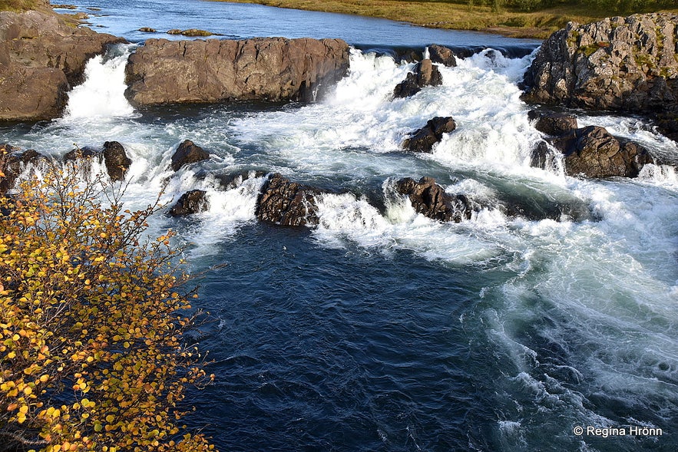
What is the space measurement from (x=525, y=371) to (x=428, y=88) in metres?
36.7

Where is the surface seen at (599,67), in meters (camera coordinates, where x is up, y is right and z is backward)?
(13.34, 21.84, -44.94)

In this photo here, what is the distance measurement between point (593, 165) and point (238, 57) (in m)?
34.4

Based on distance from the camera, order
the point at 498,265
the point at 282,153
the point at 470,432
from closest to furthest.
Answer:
the point at 470,432
the point at 498,265
the point at 282,153

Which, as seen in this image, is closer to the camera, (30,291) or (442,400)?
(30,291)

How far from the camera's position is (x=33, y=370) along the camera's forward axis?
31.6 ft

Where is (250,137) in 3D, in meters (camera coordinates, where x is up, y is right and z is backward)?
(6.96, -6.96, -42.22)

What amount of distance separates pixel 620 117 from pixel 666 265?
2090 centimetres

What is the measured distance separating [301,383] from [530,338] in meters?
9.37

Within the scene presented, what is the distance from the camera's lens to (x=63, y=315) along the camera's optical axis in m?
12.2

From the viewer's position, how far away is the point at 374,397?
18.4 metres

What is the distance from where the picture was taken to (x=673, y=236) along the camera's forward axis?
96.4ft

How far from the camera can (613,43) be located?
149 feet

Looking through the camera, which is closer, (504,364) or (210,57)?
(504,364)

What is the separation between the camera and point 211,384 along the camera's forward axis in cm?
1833

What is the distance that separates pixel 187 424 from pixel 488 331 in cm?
1216

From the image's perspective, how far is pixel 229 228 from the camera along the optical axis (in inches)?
1197

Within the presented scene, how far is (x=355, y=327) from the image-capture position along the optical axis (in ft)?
72.6

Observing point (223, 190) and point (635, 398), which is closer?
point (635, 398)

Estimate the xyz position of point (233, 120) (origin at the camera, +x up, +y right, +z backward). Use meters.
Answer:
(9.32, -9.25, -47.09)

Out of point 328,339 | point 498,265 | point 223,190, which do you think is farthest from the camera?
point 223,190

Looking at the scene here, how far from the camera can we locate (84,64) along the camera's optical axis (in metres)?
51.0

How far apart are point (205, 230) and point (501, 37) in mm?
61988
